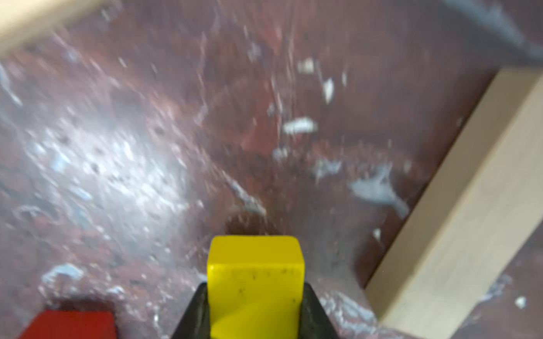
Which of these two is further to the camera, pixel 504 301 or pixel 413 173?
pixel 504 301

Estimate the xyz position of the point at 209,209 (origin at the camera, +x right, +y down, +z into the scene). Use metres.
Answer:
(-0.023, 0.013, 0.095)

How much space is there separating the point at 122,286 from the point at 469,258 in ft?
0.416

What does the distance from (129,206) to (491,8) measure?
5.19 inches

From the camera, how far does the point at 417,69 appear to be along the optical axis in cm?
8.5

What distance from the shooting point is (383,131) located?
0.301ft

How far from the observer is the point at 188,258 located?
0.101m

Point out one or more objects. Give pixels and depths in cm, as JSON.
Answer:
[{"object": "short yellow block", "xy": [255, 272], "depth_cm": 8.1}]

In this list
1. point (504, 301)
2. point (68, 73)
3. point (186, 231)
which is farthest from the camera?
point (504, 301)

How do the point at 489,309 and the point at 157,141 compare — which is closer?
the point at 157,141

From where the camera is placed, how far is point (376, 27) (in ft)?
0.260

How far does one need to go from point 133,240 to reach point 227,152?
48 millimetres

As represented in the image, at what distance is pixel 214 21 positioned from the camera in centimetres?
7.4

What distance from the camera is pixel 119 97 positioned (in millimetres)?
78

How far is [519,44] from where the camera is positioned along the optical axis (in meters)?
0.086

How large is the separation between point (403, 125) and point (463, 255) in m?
0.045

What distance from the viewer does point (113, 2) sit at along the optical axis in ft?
0.225

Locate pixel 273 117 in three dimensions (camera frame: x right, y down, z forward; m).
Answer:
(0.000, -0.016, 0.086)
